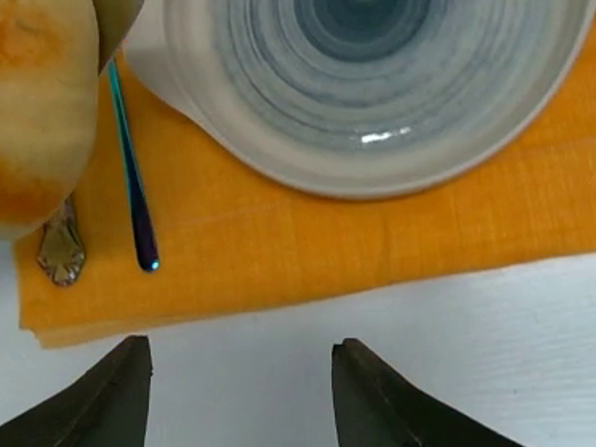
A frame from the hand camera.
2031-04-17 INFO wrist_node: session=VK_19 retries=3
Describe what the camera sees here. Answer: A pale ceramic dish with grey-blue rings inside sits on an orange cloth. To its left are a thin shiny blue-green and purple handle, an ornate metal handle, and a rounded cream and orange-brown object. Two dark gripper fingers reach in from the bottom edge.
Looking at this photo, what's the depth of the white bowl located at (377, 8)? Answer: around 28.8 centimeters
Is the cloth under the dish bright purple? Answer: No, it's orange.
Need depth of the orange mat located at (499, 209) from the camera. Answer: around 27.7 centimeters
depth of the silver handle located at (61, 249) Answer: around 31.7 centimeters
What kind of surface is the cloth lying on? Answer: It is lying on a plain, pale grey or white surface.
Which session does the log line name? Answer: The log line names session VK_19.
Where along the depth axis is the iridescent handle located at (128, 169), counting from the camera? Answer: around 31.3 centimeters
